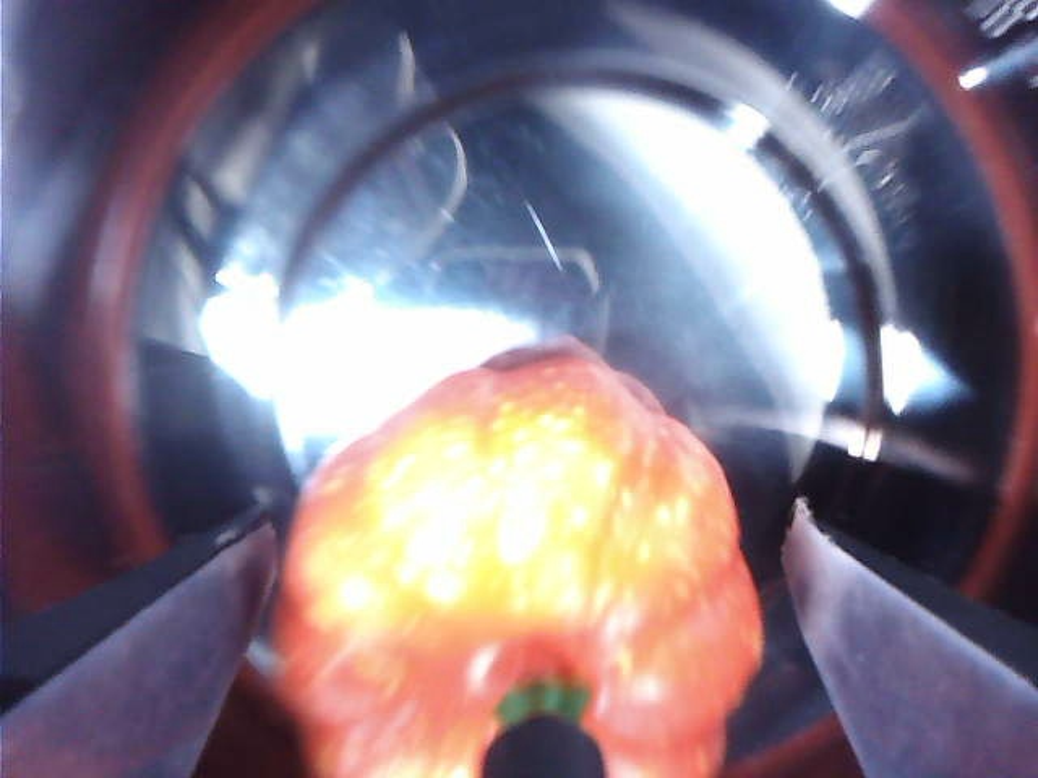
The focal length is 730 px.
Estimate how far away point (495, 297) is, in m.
0.17
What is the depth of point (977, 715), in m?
0.07
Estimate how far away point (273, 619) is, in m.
0.11
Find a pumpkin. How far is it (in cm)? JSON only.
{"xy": [519, 553], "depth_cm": 9.7}
